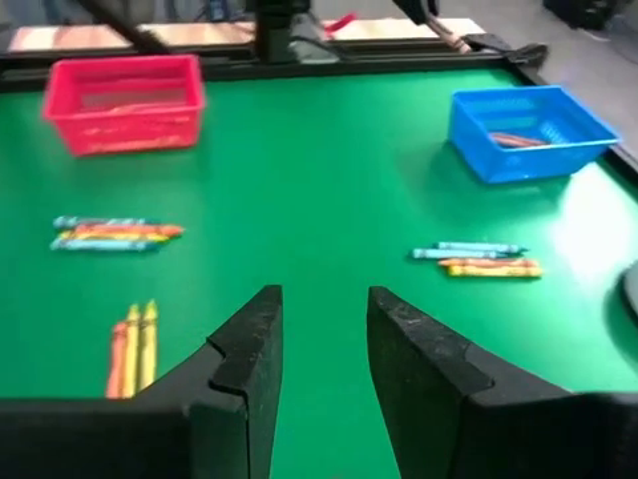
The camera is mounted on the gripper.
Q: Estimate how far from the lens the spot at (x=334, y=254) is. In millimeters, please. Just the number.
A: 395
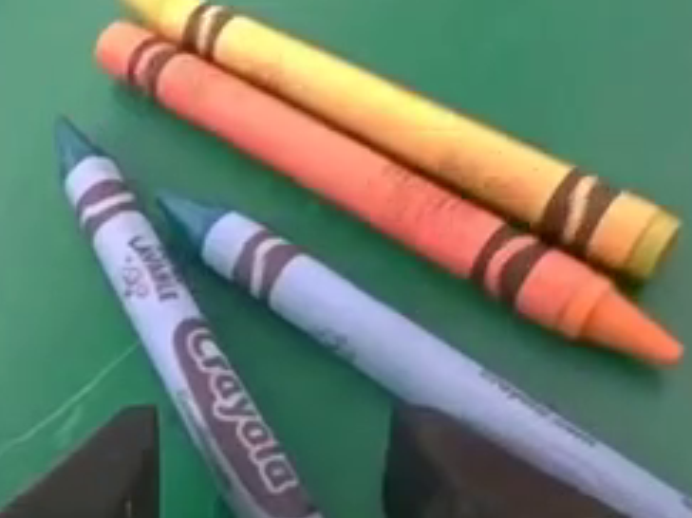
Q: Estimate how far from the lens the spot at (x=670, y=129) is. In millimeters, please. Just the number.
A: 124
